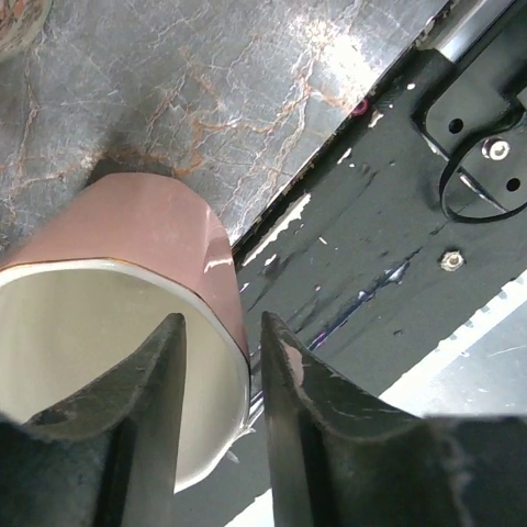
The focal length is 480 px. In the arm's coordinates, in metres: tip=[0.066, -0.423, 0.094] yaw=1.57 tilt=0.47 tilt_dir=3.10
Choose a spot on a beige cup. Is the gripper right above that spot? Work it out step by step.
Beige cup: pixel (129, 262)
Where the gripper would land: (222, 324)
Offset right in the image ≈ -0.021 m
Offset up in the image ≈ 0.033 m
Image right, in the arm's axes = (cos(yaw), sin(yaw)) = (cos(1.57), sin(1.57)) = (0.001, 1.000)
Image up, in the arm's axes = (-sin(yaw), cos(yaw)) = (-1.000, 0.001)
Move = offset right × image right + offset up × image up = -0.021 × (0.001, 1.000) + 0.033 × (-1.000, 0.001) = (-0.033, -0.021) m
Target = tip + move = (0.066, -0.423) + (-0.033, -0.021) = (0.033, -0.444) m
Distance to move = √((-0.033)² + (-0.021)²) = 0.039 m
Lined up (within 0.02 m)? 0.039 ≥ 0.02, so no
